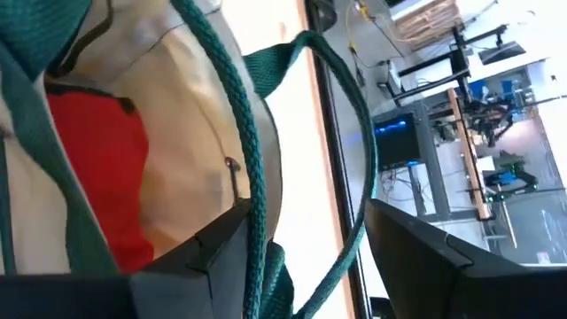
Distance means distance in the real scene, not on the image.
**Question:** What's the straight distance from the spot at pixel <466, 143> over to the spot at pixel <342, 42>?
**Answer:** 1.58 meters

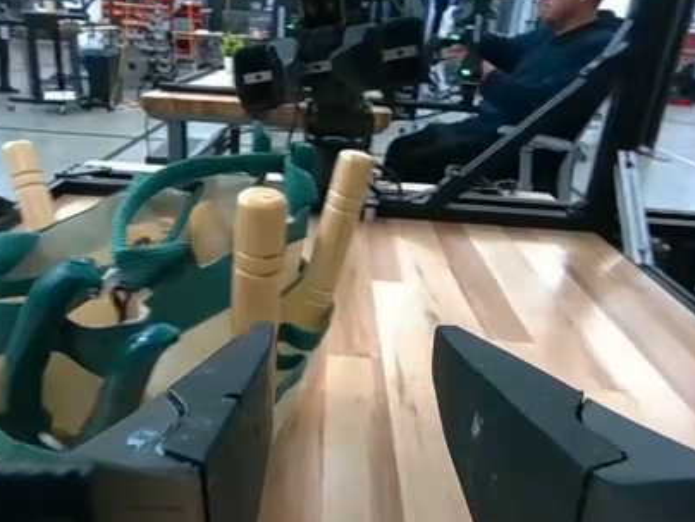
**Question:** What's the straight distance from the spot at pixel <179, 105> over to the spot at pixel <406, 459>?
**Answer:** 1.69 meters

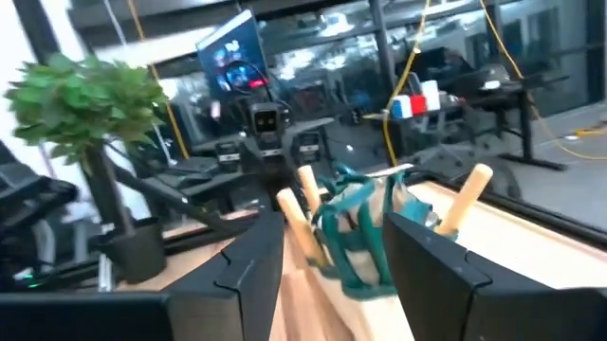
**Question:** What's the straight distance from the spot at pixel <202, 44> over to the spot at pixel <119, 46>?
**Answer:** 2.28 meters

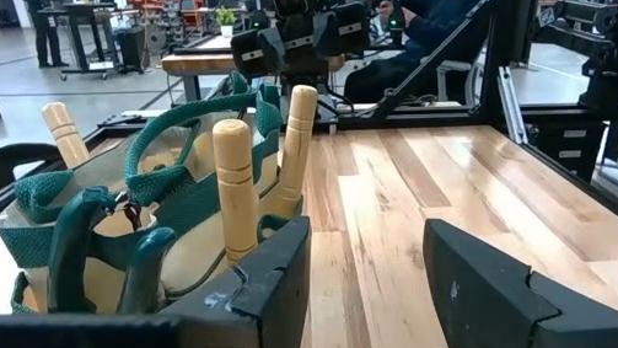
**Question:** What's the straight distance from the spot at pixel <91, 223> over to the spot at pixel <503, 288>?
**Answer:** 0.16 meters

